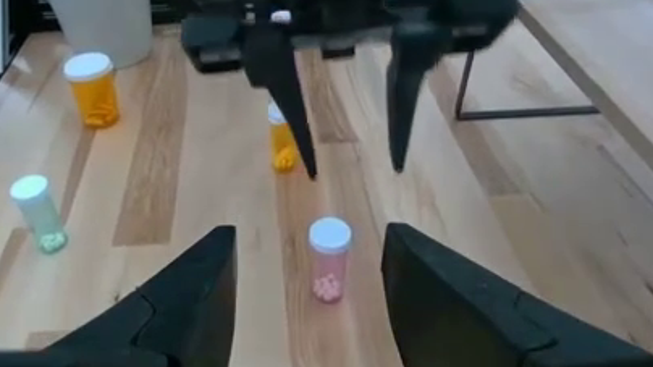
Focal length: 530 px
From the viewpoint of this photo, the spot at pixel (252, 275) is 386mm away.
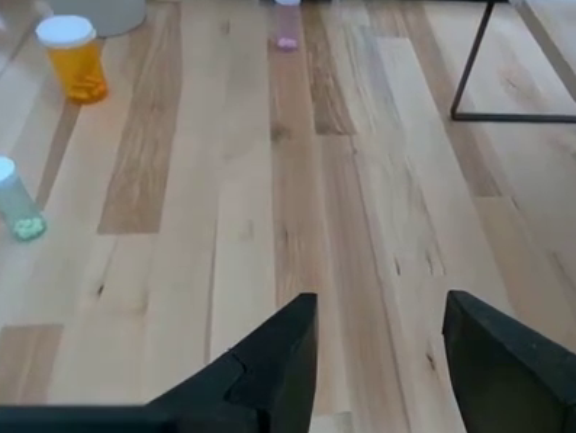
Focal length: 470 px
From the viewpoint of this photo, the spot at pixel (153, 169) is 419mm away.
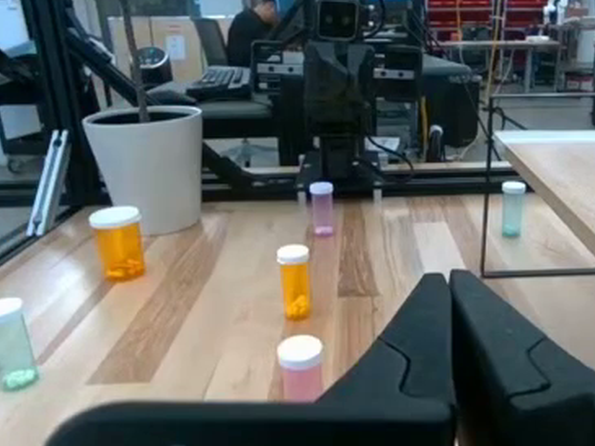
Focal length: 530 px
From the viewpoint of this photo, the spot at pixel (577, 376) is 59mm away.
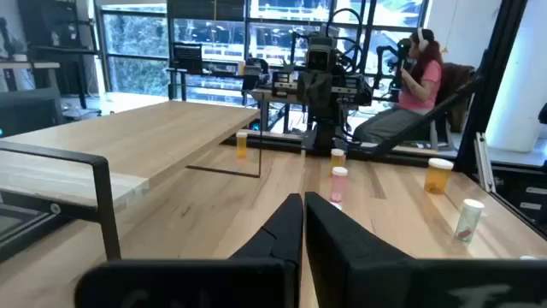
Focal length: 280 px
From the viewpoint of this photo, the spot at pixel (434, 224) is 462mm away.
